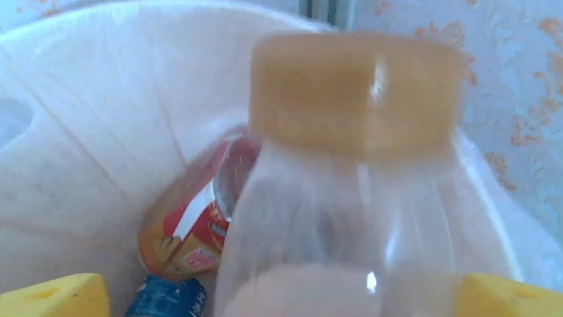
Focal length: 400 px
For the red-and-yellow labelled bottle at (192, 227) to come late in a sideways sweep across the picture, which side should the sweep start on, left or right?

Right

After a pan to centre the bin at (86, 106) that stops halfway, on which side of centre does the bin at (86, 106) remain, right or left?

Left

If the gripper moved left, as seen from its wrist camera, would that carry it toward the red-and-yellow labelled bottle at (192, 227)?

Yes

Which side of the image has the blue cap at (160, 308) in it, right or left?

Left

